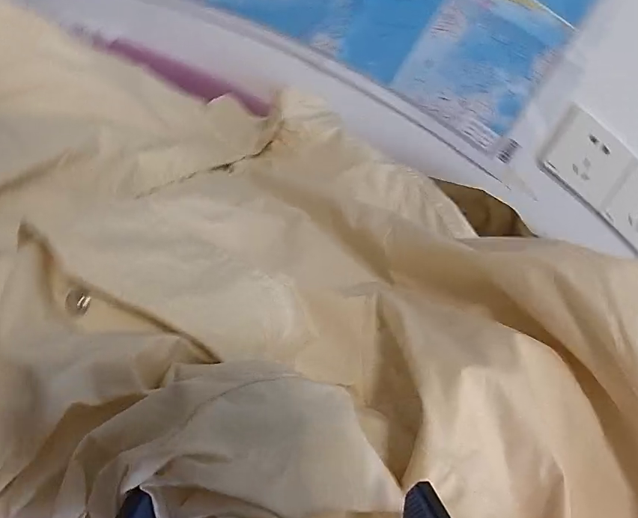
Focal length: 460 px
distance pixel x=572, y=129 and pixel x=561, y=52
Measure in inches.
approximately 3.4 in
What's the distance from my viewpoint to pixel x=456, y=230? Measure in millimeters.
approximately 326 mm
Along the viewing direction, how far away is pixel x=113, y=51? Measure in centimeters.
approximately 55.5 cm
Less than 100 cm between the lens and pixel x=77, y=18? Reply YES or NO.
YES
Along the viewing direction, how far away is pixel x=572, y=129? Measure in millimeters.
approximately 435 mm
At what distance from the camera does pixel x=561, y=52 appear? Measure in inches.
approximately 16.4 in
